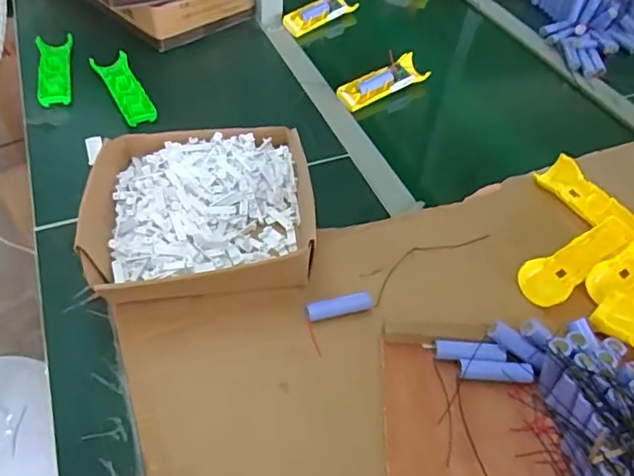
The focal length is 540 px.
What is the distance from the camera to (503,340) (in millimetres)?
503

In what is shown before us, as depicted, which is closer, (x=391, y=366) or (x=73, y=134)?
(x=391, y=366)

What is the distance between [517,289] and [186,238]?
1.187 feet

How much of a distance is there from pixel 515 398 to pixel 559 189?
12.75 inches

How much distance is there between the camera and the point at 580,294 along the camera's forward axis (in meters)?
0.571

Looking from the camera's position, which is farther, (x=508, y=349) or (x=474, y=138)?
(x=474, y=138)

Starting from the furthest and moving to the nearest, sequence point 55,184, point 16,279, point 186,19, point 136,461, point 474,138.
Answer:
point 474,138 → point 16,279 → point 186,19 → point 55,184 → point 136,461

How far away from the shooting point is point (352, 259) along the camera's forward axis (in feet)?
1.985

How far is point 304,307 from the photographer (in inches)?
21.42

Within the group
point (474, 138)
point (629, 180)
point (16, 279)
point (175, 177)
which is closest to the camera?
point (175, 177)

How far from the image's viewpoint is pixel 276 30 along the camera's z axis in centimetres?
96.9

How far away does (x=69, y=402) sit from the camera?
49.3cm

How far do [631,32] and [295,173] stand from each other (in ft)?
2.494

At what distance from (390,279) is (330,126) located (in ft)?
0.915

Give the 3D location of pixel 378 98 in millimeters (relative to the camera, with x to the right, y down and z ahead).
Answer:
(95, -216, 838)

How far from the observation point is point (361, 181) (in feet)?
2.335

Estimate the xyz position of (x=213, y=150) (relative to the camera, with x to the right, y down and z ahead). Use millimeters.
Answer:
(-123, -104, 642)

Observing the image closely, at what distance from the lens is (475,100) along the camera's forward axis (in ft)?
7.173

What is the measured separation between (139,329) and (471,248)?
376 millimetres

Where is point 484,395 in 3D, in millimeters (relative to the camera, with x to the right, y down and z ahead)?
(152, 142, 490)

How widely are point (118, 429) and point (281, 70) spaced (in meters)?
0.588

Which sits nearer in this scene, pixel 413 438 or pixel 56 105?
pixel 413 438

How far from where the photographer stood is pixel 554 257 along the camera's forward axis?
0.597m
